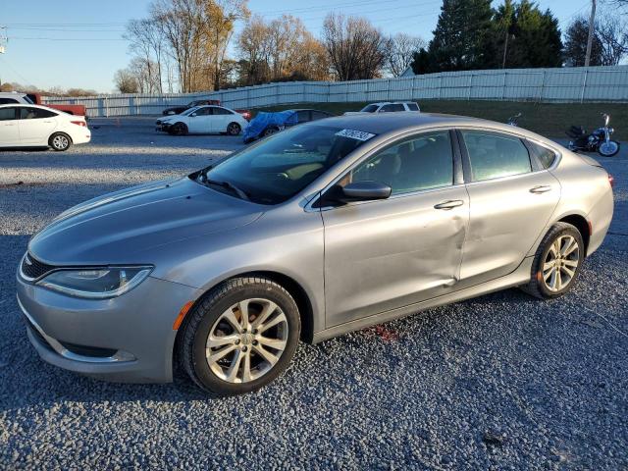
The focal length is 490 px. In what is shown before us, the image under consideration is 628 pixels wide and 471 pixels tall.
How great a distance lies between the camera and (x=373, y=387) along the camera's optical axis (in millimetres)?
2936

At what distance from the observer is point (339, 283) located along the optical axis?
299cm

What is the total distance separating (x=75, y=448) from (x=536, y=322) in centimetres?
327

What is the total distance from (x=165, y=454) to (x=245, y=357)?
66 cm

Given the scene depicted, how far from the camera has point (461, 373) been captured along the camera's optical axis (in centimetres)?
310

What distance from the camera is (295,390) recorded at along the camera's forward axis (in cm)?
290

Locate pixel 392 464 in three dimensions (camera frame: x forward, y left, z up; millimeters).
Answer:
(2318, -371, -1090)

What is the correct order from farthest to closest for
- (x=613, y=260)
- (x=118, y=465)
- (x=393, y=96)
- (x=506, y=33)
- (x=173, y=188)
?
(x=506, y=33), (x=393, y=96), (x=613, y=260), (x=173, y=188), (x=118, y=465)

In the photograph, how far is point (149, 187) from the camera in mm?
3822

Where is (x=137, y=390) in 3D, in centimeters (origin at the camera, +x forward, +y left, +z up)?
(286, 103, -91)

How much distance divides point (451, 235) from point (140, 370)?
85.6 inches

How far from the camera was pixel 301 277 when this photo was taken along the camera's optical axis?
2846 millimetres

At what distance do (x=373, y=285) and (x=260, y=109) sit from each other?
133ft

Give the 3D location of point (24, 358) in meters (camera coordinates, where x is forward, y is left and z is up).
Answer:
(3.13, 1.86, -0.79)

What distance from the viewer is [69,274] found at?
2594 mm

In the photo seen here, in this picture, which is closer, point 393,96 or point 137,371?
point 137,371

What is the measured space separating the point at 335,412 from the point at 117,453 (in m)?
1.12

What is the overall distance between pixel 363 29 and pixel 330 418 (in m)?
63.9

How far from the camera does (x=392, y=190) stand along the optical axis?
10.8ft

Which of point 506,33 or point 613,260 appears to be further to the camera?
point 506,33

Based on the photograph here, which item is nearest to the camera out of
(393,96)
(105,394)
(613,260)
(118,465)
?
(118,465)

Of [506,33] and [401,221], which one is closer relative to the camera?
[401,221]

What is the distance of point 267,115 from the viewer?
61.2 feet
